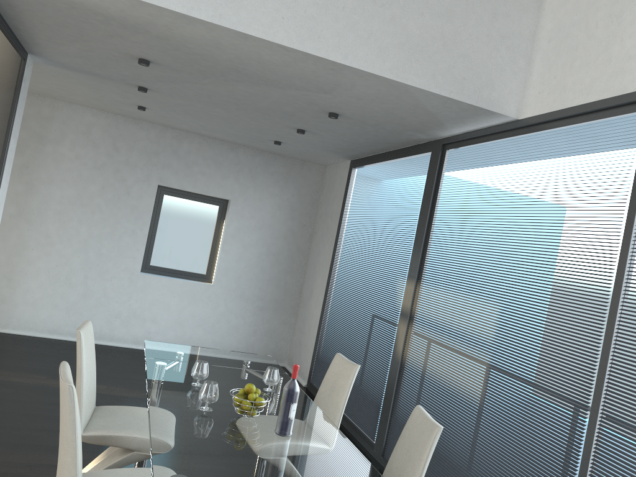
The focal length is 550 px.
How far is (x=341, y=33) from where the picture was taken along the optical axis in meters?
3.21

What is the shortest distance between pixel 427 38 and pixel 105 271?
475 cm

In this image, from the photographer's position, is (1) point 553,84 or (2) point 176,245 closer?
(1) point 553,84

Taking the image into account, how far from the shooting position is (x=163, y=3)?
289 centimetres

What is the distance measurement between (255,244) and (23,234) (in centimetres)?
267

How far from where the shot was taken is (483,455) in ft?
10.9

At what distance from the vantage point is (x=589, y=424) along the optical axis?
266 centimetres

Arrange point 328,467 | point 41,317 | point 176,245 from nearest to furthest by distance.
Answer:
point 328,467 → point 41,317 → point 176,245

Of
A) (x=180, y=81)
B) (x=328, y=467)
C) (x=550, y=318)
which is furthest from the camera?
(x=180, y=81)

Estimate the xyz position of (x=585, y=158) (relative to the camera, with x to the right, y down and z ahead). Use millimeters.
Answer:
(1477, -441, 3042)

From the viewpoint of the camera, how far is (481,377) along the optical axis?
3.52 m

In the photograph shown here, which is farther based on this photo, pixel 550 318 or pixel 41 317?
pixel 41 317

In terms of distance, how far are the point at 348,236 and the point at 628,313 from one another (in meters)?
3.72

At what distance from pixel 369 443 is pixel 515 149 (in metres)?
2.70

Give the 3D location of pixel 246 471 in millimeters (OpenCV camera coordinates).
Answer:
(-269, 880, 2083)

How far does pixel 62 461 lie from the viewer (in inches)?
80.5

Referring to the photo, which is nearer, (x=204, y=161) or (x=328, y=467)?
(x=328, y=467)

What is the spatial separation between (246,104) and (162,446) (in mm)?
3197

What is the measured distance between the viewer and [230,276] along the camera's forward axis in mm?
6987

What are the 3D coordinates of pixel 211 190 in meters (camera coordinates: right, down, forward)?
(-1.33, -0.59, 6.86)

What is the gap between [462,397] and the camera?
11.9 feet

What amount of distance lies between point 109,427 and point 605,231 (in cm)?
276

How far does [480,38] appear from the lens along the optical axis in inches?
138
